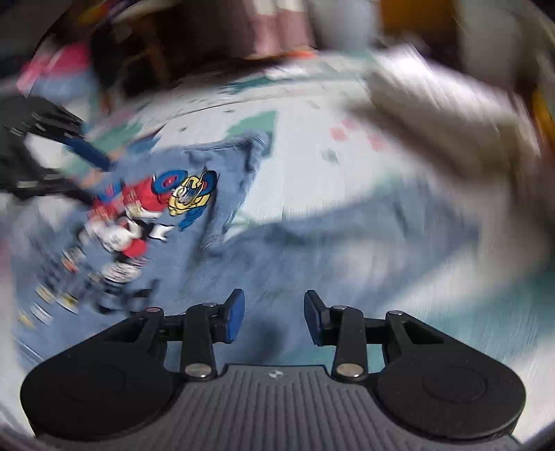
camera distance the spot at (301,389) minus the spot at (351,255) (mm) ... -146
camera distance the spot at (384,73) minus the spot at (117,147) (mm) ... -213
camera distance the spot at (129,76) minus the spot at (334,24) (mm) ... 138
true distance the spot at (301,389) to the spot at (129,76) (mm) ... 1478
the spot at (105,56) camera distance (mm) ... 828
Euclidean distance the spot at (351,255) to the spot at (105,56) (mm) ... 1373
